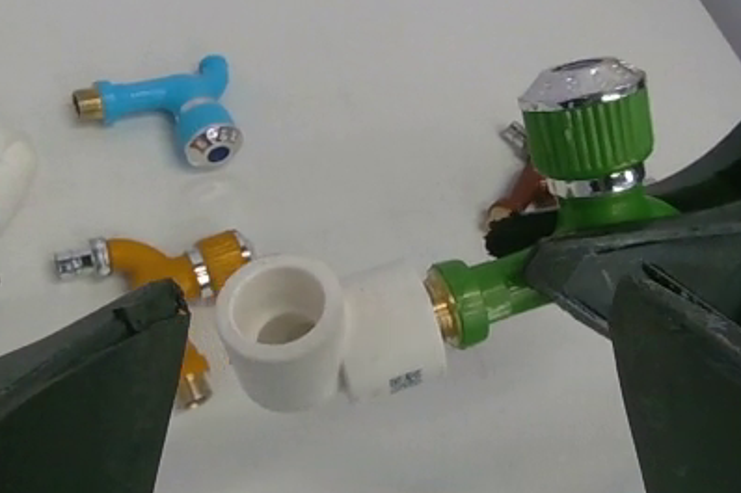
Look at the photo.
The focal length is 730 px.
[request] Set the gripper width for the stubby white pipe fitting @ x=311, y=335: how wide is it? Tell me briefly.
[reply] Something like 0.039 m.
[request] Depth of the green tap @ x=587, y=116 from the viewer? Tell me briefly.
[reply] Around 0.211 m.
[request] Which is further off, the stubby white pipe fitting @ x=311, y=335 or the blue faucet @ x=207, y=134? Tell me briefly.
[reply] It would be the blue faucet.
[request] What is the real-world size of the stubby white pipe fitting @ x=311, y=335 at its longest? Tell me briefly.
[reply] 0.059 m or so.
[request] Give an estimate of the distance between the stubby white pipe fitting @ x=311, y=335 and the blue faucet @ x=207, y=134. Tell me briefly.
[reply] I'd say 0.286 m.
